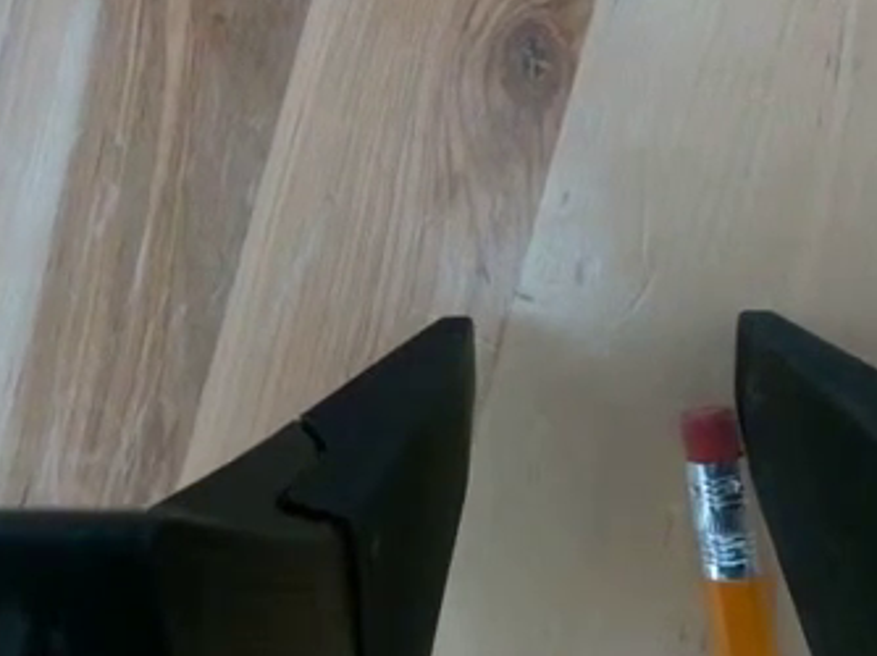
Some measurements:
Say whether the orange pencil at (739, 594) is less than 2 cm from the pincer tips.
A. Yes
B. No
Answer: B
